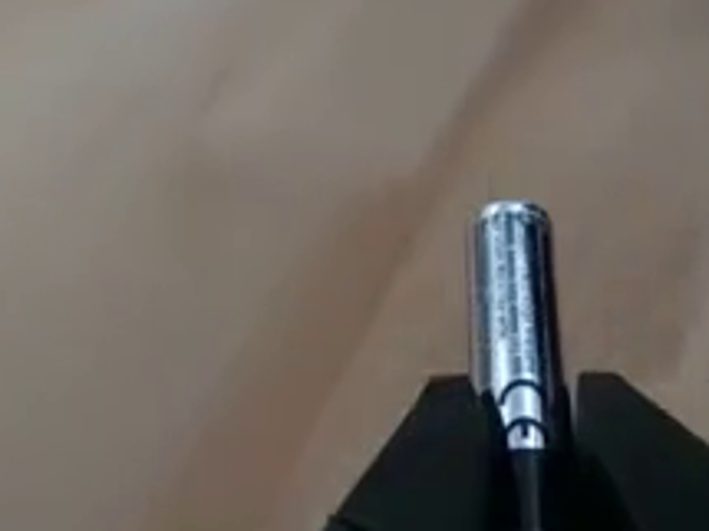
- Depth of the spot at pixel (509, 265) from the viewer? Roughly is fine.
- 11 centimetres
